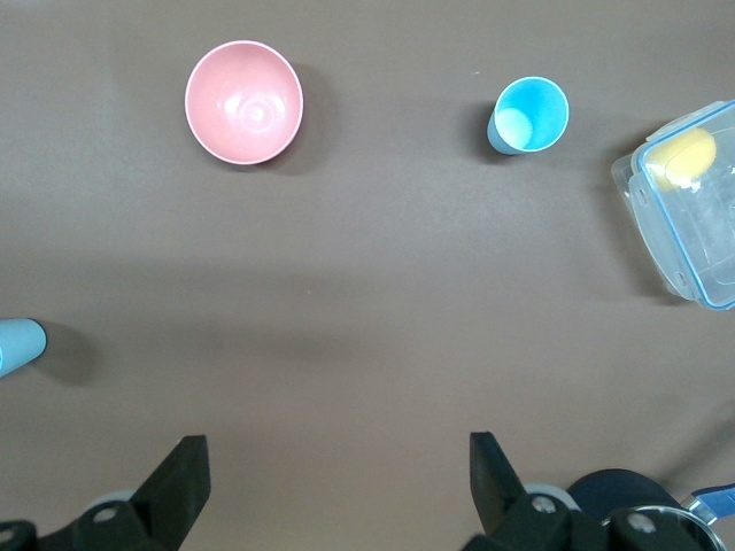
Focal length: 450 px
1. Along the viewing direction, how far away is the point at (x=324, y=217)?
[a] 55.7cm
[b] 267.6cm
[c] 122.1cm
a
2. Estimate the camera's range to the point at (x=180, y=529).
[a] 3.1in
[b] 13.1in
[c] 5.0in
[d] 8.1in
c
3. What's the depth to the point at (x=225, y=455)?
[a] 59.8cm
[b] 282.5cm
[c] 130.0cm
a
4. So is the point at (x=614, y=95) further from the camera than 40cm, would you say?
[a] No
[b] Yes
b
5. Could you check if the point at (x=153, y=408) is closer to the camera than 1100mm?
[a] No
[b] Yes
b
